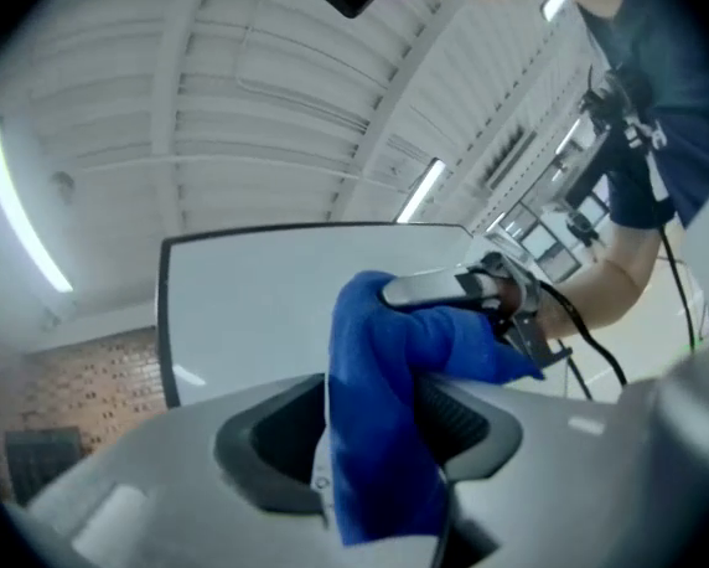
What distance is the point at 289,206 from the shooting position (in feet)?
5.422

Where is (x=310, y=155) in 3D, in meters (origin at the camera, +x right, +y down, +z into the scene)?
(-0.368, -1.055, 1.355)

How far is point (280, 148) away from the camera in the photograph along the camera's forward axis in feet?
3.916

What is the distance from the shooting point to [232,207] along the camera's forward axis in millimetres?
1370

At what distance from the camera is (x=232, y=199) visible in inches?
51.70

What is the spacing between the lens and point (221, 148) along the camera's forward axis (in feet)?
3.166

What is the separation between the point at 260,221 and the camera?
5.316 feet

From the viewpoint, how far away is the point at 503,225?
4.090 metres

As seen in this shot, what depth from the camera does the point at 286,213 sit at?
170.6 centimetres

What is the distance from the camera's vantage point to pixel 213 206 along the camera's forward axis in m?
1.268
